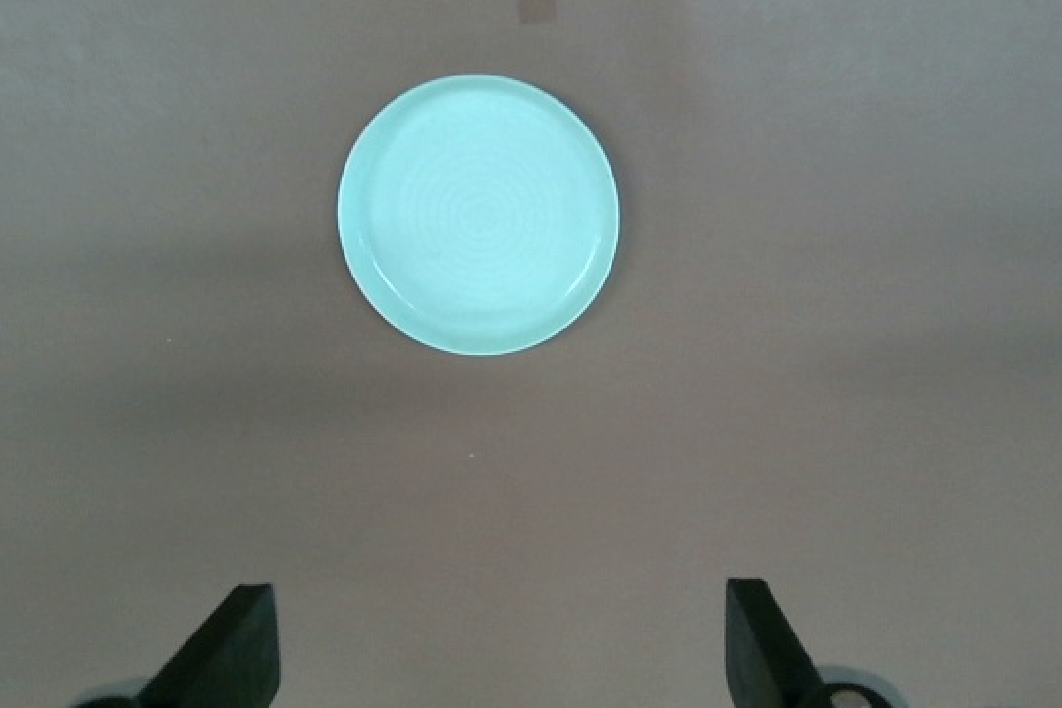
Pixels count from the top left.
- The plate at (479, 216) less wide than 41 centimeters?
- Yes
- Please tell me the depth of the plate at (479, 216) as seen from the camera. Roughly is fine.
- I'd estimate 52 centimeters.
